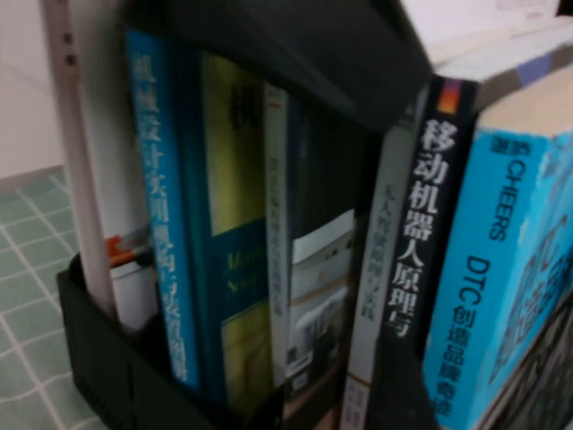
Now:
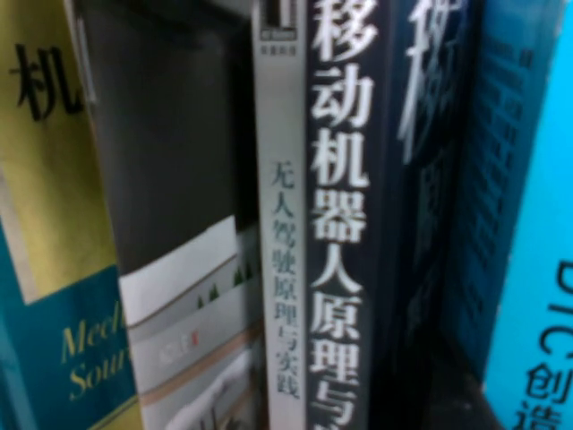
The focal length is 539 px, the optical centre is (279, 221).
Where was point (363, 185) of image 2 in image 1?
[434, 213]
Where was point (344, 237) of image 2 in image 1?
[419, 237]
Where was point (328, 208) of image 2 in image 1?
[413, 220]
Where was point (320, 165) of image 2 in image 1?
[413, 198]
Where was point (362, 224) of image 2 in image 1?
[429, 232]
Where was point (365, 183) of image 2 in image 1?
[435, 211]
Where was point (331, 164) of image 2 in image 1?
[419, 199]
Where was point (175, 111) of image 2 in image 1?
[335, 152]
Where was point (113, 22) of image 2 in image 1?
[315, 111]
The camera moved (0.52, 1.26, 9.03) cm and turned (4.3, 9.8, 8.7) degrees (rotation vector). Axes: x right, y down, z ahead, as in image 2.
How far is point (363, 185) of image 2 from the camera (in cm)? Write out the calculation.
In image 1: (434, 213)
Lens distortion: small
With the camera's turn undone = (434, 213) rotated by (-4.3, -9.8, -8.7) degrees = (338, 237)
Shift in y = 237 - 185 = 52 px
Pixels from centre = 237 - 221 = 16 px
Depth = (focal length * move down - pixels from centre * move ahead) / shift = (539 * 1.26 - 16 * 9.03) / 52 = (679.14 - 144.48) / 52 = 534.66 / 52 = 10.3 cm
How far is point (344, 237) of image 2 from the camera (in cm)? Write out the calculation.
In image 1: (419, 237)
Lens distortion: small
With the camera's turn undone = (419, 237) rotated by (-4.3, -9.8, -8.7) degrees = (328, 263)
Shift in y = 263 - 237 = 26 px
Pixels from centre = 263 - 221 = 42 px
Depth = (focal length * move down - pixels from centre * move ahead) / shift = (539 * 1.26 - 42 * 9.03) / 26 = (679.14 - 379.26) / 26 = 299.88 / 26 = 11.5 cm
